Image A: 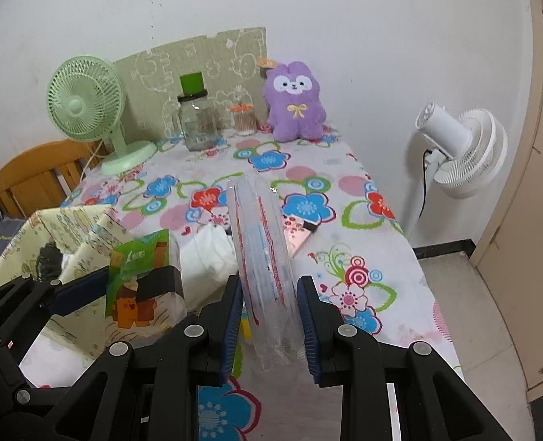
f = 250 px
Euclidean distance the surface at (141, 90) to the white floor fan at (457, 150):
89.8 cm
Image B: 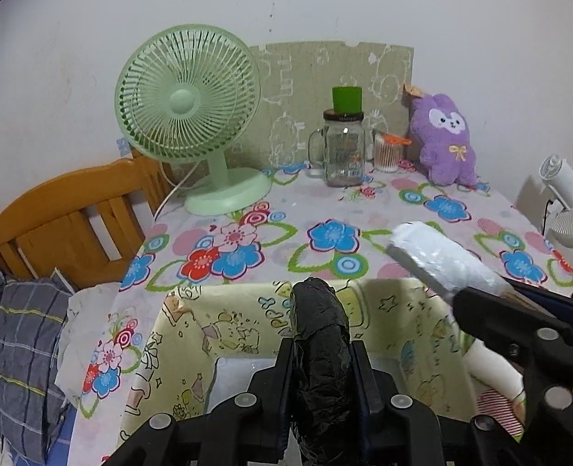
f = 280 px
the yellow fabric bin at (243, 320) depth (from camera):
20.1 cm
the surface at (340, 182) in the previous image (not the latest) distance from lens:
40.5 cm
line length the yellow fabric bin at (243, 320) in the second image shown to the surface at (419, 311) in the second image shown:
13.0 cm
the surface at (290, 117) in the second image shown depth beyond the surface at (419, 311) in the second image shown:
39.8 cm
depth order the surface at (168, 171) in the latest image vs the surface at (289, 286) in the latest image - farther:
The surface at (168, 171) in the latest image
